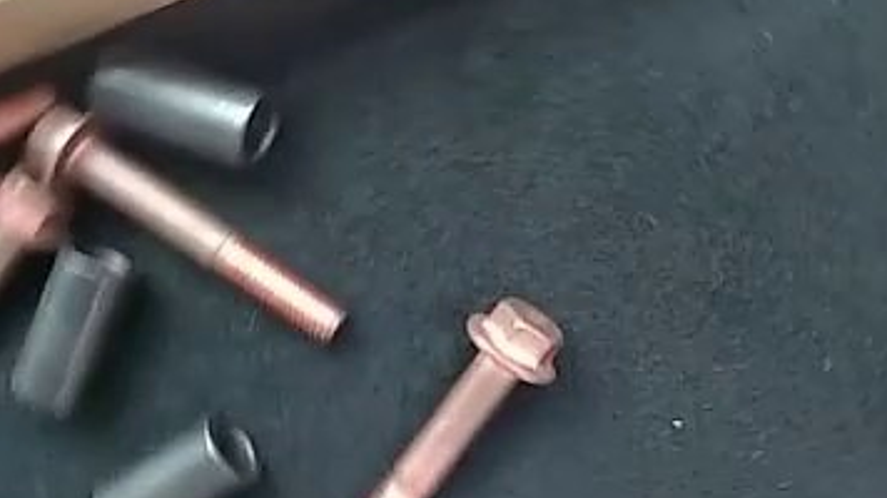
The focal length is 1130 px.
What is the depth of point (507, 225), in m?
0.232
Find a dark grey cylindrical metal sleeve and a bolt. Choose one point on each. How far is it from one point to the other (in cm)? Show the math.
Dark grey cylindrical metal sleeve: at (210, 461), depth ≈ 24.4 cm
Bolt: at (61, 150), depth ≈ 23.3 cm
Difference across the image ≈ 7.1 cm
Depth difference = 24.4 - 23.3 = 1.1 cm
Total distance = sqrt(difference across the image^2 + depth difference^2) = sqrt(7.1^2 + 1.1^2) = 7.2 cm
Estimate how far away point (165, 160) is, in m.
0.244
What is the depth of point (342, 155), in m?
0.239
